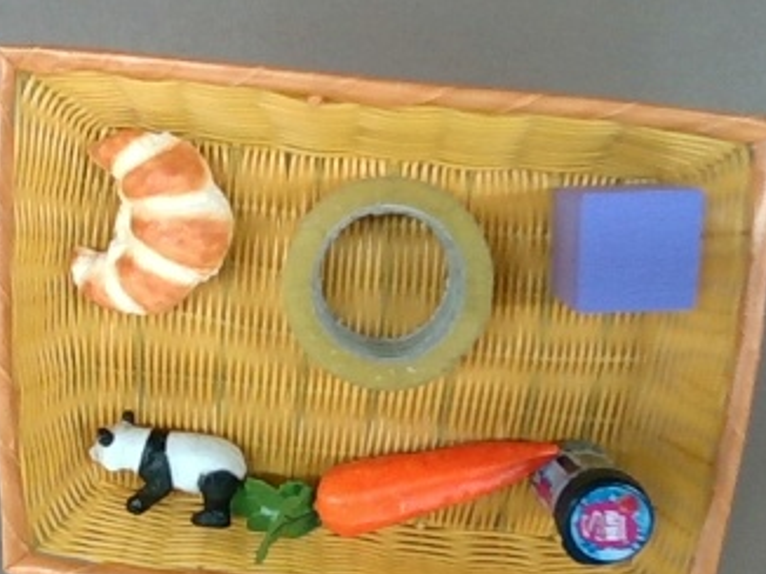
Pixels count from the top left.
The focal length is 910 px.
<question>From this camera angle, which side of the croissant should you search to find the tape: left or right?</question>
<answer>right</answer>
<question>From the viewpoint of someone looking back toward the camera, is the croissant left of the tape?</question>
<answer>no</answer>
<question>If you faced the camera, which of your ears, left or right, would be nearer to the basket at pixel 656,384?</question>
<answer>left</answer>
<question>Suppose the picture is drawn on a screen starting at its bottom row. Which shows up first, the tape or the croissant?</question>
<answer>the tape</answer>
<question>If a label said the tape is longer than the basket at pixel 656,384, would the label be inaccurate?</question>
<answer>yes</answer>
